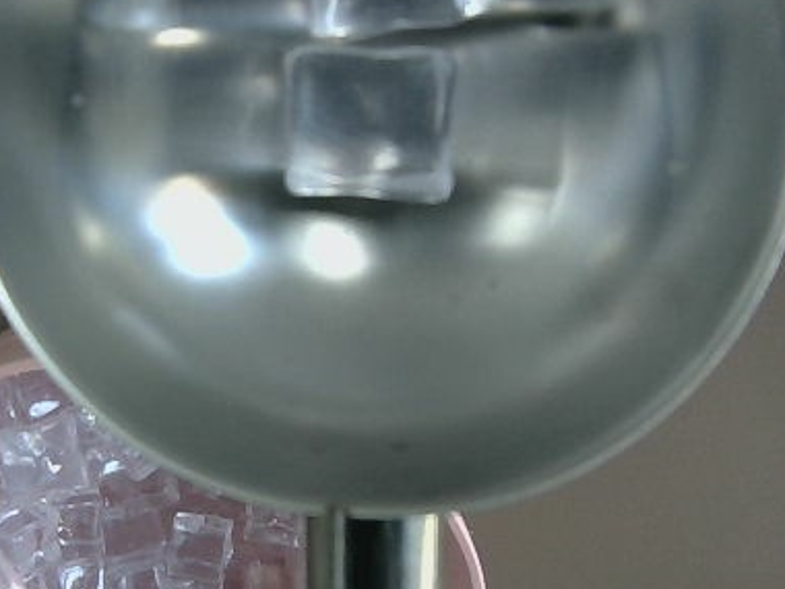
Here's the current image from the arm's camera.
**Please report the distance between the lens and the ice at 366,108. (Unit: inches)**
About 4.9 in.

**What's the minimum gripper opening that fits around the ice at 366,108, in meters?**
Maybe 0.021 m.

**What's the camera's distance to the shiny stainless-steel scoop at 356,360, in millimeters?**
Roughly 119 mm from the viewpoint.

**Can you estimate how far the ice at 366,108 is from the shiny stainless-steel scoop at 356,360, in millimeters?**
Close to 33 mm.

